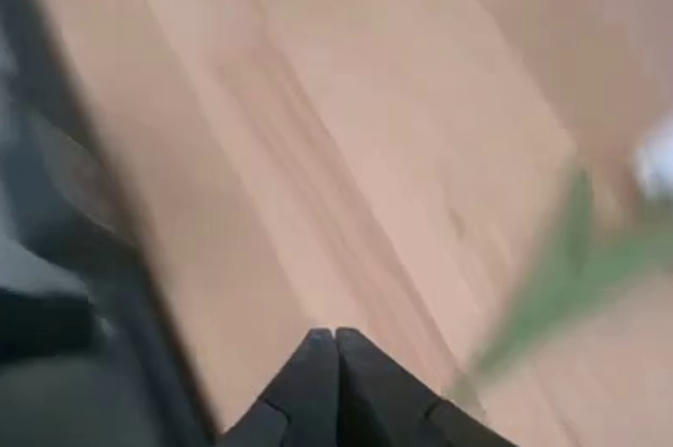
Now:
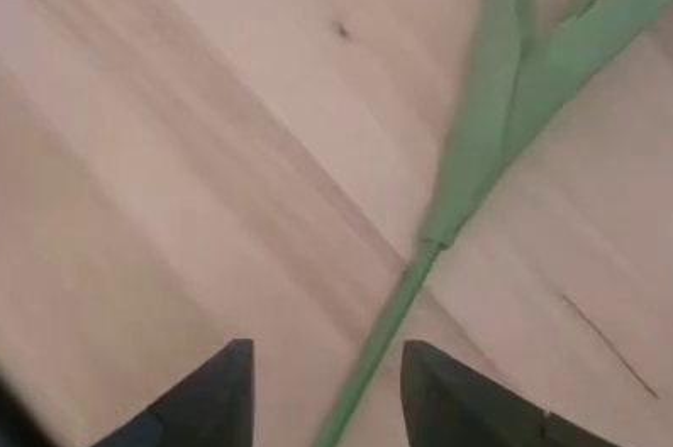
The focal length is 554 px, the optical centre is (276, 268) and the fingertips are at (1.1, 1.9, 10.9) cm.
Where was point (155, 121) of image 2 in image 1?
[328, 251]
